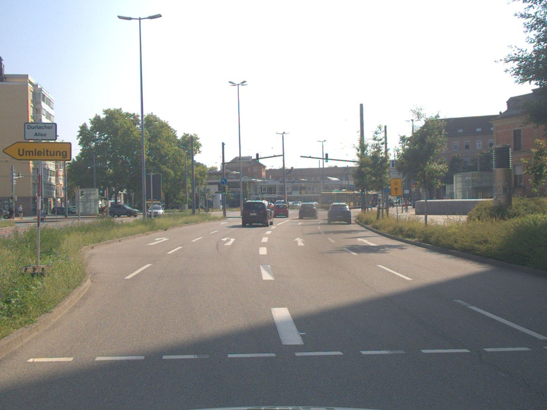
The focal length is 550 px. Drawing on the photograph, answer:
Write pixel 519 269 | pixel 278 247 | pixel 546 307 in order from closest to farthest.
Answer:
1. pixel 546 307
2. pixel 519 269
3. pixel 278 247

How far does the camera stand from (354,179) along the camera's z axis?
1883 inches

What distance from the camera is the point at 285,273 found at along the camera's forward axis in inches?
491

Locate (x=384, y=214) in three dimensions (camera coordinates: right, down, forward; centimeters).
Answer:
(711, 55, 3552)

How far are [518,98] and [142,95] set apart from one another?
23.8 m

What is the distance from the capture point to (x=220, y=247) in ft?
66.0

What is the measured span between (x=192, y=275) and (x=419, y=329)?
20.3 feet

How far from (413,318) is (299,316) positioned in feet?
5.13

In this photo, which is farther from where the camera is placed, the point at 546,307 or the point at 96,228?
the point at 96,228

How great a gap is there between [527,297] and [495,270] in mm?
3895

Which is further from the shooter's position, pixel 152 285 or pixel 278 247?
pixel 278 247

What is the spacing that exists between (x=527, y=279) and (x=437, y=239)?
8.16 meters

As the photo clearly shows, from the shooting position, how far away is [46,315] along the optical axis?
280 inches

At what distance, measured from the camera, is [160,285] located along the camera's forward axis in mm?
10484

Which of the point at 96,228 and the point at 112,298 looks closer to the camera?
the point at 112,298

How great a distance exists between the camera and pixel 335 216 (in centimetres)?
4148

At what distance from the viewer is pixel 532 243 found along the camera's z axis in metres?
13.4

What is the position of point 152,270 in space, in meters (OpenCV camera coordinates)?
(-2.89, 1.48, 13.12)

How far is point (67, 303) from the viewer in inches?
315

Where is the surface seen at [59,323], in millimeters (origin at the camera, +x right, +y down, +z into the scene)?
(-2783, 1464, 7118)

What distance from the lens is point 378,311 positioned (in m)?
8.11

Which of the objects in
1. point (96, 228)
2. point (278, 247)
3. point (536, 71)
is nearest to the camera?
point (536, 71)

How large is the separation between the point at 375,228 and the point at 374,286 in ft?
71.3
